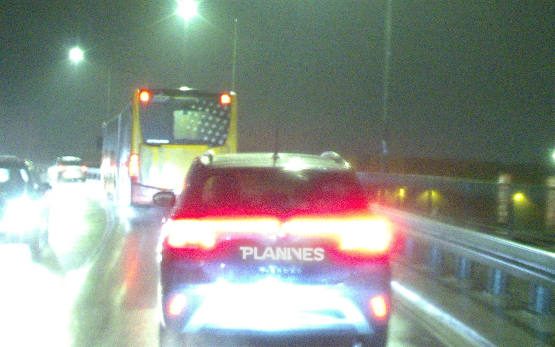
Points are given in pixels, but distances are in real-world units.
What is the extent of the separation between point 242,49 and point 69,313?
4.10m

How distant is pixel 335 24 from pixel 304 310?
1.78m

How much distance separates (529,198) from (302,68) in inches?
471

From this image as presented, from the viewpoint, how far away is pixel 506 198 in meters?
18.7

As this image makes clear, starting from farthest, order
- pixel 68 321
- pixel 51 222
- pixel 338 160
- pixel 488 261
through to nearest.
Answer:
pixel 51 222 > pixel 488 261 > pixel 68 321 > pixel 338 160

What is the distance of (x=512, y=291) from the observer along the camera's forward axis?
10.5m

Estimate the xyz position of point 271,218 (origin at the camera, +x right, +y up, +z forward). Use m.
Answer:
(-0.03, -0.31, 6.37)

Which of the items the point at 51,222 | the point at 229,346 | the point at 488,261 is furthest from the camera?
the point at 51,222

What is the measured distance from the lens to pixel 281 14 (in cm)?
620

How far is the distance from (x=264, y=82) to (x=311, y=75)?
1.03 ft

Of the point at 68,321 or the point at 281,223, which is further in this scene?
the point at 68,321

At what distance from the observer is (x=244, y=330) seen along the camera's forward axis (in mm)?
6211

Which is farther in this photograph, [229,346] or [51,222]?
[51,222]

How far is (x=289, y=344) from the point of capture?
6292mm

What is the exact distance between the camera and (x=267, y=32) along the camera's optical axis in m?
6.09

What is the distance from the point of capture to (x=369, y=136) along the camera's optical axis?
20.8 feet

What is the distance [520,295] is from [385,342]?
451 cm

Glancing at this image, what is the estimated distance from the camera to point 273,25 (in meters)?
6.42

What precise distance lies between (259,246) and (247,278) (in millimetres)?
212

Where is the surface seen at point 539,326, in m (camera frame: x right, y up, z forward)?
(2.28, -1.34, 8.56)

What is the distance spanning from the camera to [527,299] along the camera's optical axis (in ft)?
33.1

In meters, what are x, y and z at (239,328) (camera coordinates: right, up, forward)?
(-0.23, -0.99, 6.22)
